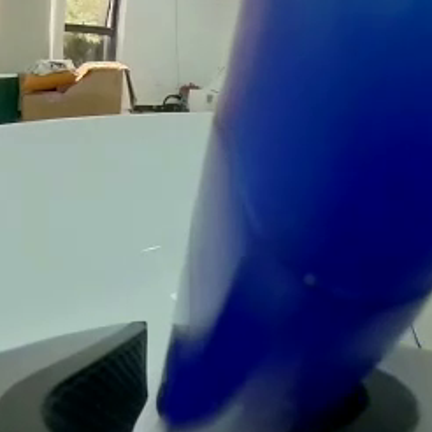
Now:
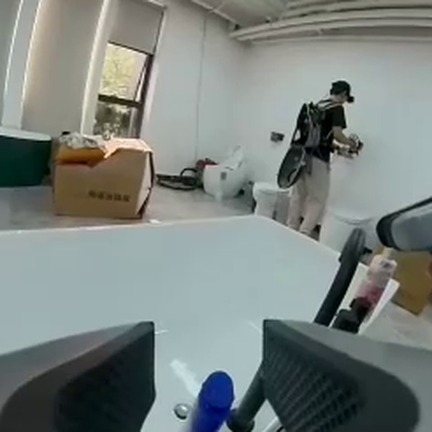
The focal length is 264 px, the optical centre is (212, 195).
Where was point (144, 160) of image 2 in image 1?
[121, 79]
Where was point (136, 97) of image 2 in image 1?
[106, 23]
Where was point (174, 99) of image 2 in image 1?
[149, 21]
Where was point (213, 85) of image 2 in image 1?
[190, 3]
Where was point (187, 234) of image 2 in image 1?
[173, 127]
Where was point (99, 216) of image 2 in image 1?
hidden
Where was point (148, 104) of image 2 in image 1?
[121, 29]
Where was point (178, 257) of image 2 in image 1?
[166, 155]
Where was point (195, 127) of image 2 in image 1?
[175, 51]
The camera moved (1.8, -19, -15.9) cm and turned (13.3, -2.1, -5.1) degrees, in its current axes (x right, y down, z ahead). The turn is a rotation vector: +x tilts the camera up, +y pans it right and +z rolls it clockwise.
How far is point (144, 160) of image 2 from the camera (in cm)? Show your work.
Match in image 1: (121, 79)
Lens distortion: too large to triangulate
Depth ≈ 223.3 cm
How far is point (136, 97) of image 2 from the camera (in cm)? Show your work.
Match in image 1: (106, 23)
Lens distortion: too large to triangulate
Depth ≈ 380.5 cm
